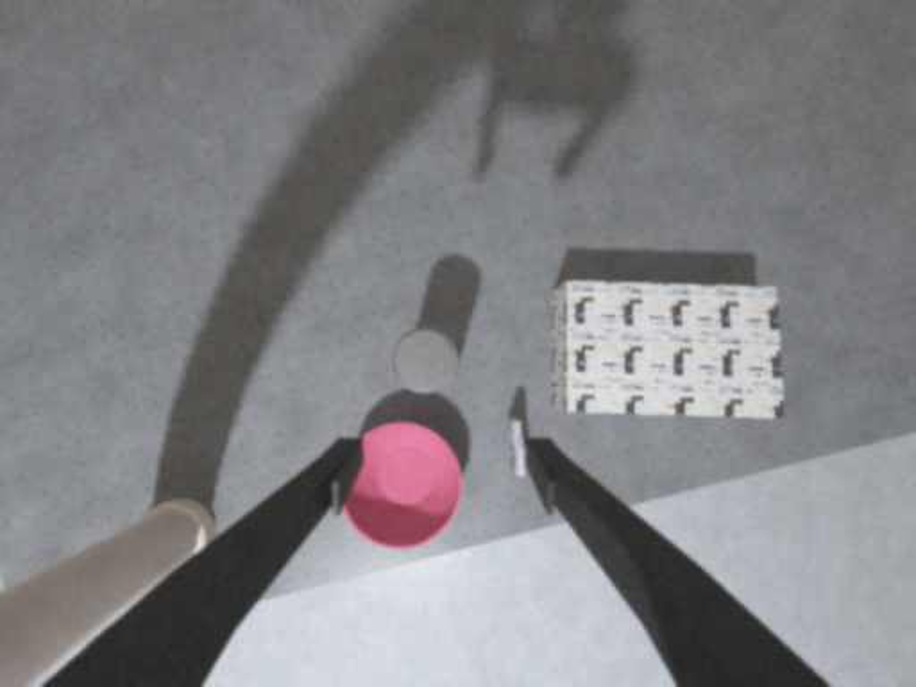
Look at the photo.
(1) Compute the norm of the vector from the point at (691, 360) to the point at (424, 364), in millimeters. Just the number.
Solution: 308
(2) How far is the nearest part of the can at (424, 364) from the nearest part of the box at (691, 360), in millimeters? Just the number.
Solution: 126
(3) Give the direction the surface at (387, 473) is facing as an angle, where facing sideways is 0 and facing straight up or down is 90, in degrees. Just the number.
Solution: 89
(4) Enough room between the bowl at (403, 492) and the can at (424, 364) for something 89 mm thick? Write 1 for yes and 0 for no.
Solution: 0
